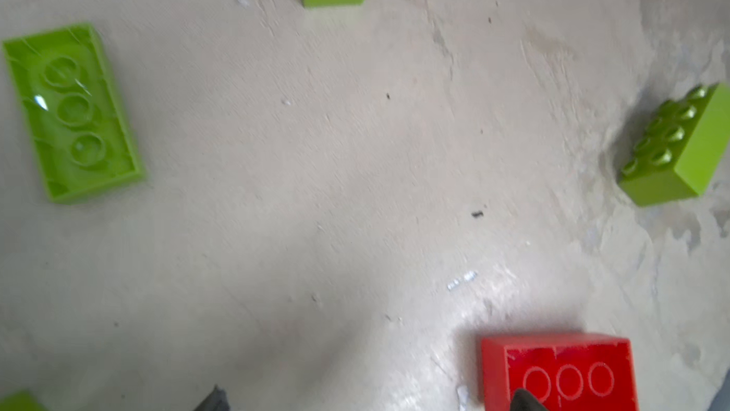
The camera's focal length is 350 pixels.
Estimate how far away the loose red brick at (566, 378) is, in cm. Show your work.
Actual size ≈ 6.8 cm
Opposite edges: (479, 382), (634, 375)
Size in pixels = √((634 - 479)² + (382 - 375)²) = 155 px
Depth = focal length × actual size / size in pixels = 350 × 6.8 / 155 = 15.4 cm
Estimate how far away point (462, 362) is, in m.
0.17
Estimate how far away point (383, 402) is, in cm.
15.5
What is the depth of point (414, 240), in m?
0.17
